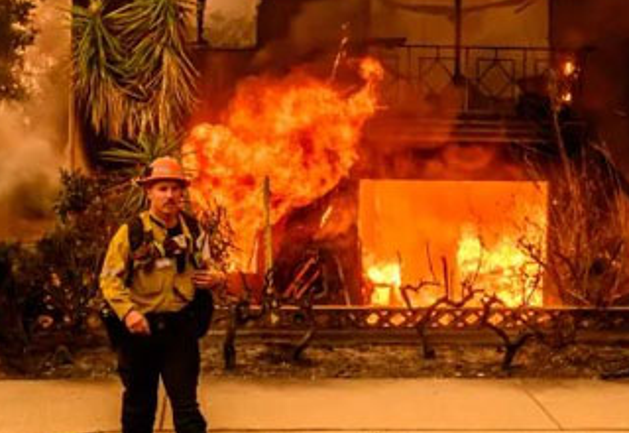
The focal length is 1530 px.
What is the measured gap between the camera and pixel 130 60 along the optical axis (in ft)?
52.3

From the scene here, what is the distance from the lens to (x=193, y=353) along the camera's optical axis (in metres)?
7.44

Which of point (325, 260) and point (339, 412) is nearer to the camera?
point (339, 412)

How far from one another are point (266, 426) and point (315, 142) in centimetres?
869

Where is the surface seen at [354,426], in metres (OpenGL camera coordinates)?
(0.23, -1.18, -8.66)

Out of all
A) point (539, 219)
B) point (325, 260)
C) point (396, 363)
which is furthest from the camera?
point (325, 260)

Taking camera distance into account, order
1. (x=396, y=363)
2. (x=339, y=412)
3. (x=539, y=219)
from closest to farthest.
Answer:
(x=339, y=412), (x=396, y=363), (x=539, y=219)

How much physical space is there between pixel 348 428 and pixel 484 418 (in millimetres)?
863

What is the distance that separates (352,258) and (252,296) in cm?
672

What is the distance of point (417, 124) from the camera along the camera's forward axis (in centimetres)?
1783

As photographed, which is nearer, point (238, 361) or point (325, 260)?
point (238, 361)

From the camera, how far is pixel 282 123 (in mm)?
17132

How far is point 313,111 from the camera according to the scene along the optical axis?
17.2 metres

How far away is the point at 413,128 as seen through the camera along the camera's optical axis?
17.8 meters

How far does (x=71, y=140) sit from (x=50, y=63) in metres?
23.3

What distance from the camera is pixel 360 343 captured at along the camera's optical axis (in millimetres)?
10926

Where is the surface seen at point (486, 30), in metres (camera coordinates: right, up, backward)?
(2.13, 2.31, -18.88)

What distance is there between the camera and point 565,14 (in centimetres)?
1888

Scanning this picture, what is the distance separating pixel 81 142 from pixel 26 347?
27.4 feet

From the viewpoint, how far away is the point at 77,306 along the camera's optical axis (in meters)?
10.5

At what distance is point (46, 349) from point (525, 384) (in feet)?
10.5

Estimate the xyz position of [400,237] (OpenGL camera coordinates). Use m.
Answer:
(1.07, -0.26, -19.05)

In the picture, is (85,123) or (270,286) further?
(85,123)
